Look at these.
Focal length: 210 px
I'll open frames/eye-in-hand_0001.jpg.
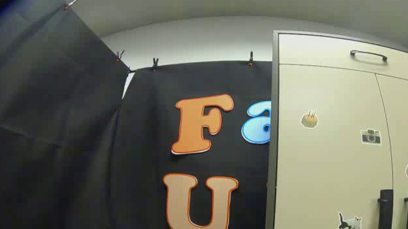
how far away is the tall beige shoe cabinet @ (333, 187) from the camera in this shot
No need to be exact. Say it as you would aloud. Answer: Thirty-two centimetres.
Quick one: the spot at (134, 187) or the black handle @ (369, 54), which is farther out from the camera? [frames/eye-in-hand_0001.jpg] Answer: The spot at (134, 187).
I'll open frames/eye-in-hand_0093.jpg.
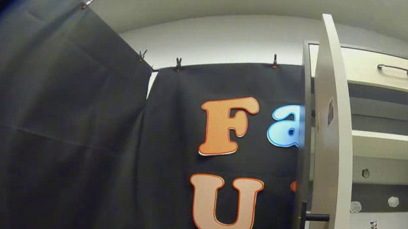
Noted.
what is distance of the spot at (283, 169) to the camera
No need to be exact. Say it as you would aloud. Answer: Fifty-three centimetres.
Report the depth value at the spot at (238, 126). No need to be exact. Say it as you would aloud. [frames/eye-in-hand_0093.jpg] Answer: Sixty-three centimetres.
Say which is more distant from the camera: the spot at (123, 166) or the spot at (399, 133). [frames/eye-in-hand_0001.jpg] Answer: The spot at (123, 166).
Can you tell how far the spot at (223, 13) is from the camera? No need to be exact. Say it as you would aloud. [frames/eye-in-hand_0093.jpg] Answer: Two hundred seven centimetres.
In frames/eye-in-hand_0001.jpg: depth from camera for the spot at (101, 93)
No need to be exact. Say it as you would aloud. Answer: Ninety-three centimetres.
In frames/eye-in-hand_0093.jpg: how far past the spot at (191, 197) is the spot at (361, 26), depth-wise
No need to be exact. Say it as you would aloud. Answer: Eighty-six centimetres.
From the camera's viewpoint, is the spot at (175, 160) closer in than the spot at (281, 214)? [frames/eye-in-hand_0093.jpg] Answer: No.
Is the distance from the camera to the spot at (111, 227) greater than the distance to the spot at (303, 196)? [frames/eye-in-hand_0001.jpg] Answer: Yes.
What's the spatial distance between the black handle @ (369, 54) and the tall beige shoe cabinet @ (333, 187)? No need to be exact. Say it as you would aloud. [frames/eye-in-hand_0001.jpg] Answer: Forty-six centimetres.
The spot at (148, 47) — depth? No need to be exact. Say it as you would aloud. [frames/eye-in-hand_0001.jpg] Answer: Two hundred eight centimetres.
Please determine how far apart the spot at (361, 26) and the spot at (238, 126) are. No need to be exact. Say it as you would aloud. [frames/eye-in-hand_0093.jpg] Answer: One hundred ninety-five centimetres.
